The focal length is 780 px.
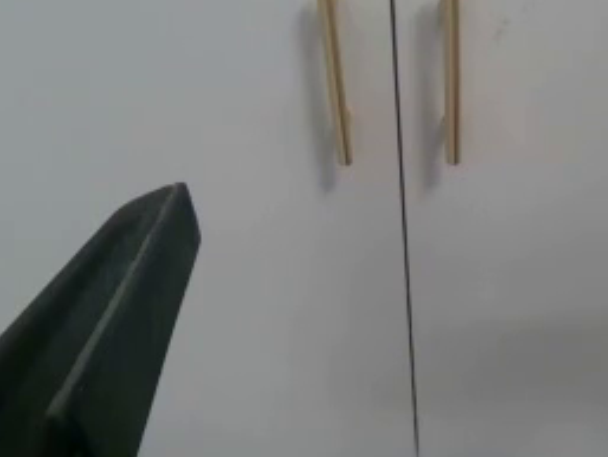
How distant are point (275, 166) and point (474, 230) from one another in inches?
6.69

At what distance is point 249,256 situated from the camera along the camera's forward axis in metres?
0.673

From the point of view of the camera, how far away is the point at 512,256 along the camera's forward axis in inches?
25.24

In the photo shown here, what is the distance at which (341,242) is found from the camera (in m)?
0.652

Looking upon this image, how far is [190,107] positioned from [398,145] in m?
0.155

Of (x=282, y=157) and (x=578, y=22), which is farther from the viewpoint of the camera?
(x=282, y=157)

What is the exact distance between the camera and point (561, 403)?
0.764 meters

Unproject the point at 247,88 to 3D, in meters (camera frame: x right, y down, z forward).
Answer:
(-0.039, -0.099, 0.567)

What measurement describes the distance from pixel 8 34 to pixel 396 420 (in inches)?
20.06

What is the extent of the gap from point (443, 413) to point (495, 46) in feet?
1.375

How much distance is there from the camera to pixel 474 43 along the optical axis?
52.0 cm

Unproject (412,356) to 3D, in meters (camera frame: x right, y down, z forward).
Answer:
(0.105, 0.125, 0.739)

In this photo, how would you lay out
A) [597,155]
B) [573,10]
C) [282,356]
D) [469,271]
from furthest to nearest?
1. [282,356]
2. [469,271]
3. [597,155]
4. [573,10]

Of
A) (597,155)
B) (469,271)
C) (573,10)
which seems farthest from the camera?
(469,271)

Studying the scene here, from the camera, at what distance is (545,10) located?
0.497m

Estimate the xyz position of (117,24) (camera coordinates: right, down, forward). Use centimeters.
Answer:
(-12.4, -13.7, 54.7)

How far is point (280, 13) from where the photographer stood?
52.5 centimetres

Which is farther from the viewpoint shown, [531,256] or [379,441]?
[379,441]

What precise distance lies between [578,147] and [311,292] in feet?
0.875

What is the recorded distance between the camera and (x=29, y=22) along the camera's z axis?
55.4 cm

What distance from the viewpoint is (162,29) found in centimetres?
54.4

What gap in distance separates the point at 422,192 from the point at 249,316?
0.212 meters

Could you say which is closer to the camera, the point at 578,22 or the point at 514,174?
the point at 578,22
